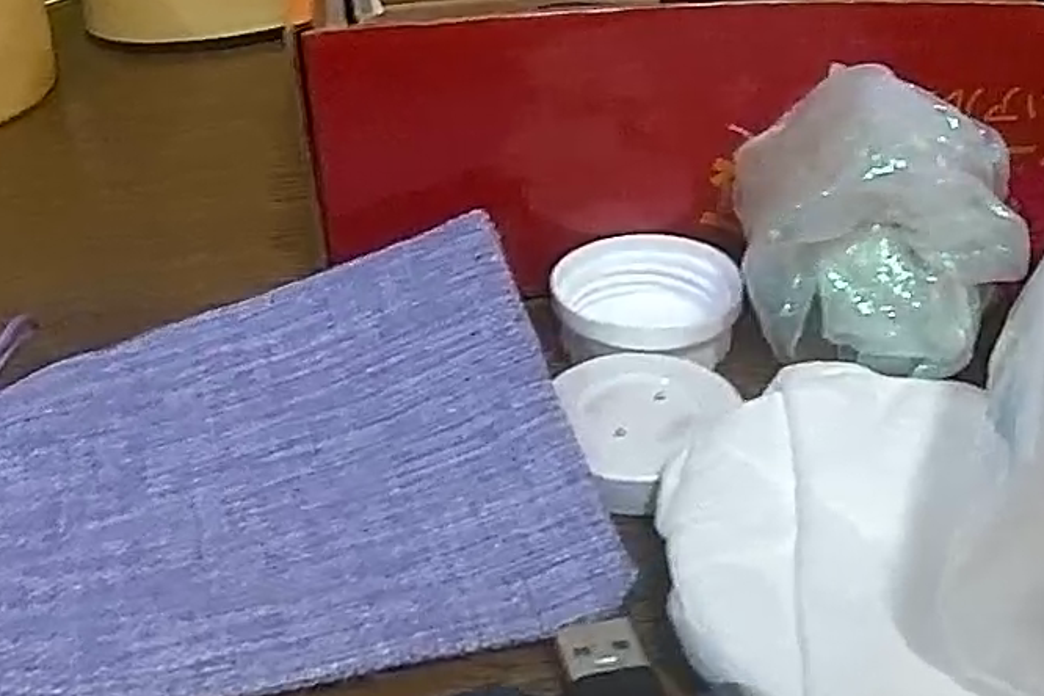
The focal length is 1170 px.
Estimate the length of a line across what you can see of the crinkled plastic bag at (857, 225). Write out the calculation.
Real span ≈ 5.2 cm
Endpoints: (746, 239), (1010, 207)
Span in the image = √((1010 − 746)² + (239 − 207)²) = 266 px
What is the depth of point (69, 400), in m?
0.222
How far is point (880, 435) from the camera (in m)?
0.201
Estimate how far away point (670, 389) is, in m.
0.227
